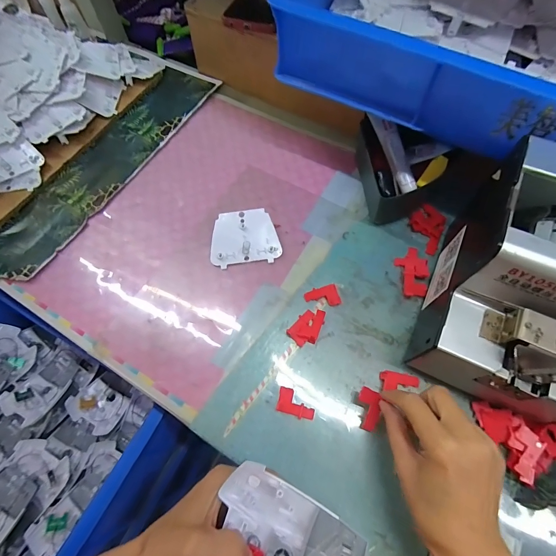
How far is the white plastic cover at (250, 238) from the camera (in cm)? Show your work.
Opposite edges: (210, 248), (282, 248)
True size ≈ 8.7 cm
Size in pixels = 282 - 210 = 72 px
Focal length ≈ 320 px
Distance = focal length * true size / size in pixels = 320 * 8.7 / 72 = 38.7 cm
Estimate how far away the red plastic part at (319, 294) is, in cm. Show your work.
Opposite edges: (304, 300), (338, 290)
True size ≈ 3.9 cm
Size in pixels = sqrt((338 - 304)^2 + (300 - 290)^2) = 35 px
Distance = focal length * true size / size in pixels = 320 * 3.9 / 35 = 35.7 cm
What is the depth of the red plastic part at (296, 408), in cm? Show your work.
Opposite edges: (278, 398), (314, 411)
True size ≈ 3.8 cm
Size in pixels = sqrt((314 - 278)^2 + (411 - 398)^2) = 38 px
Distance = focal length * true size / size in pixels = 320 * 3.8 / 38 = 32.0 cm
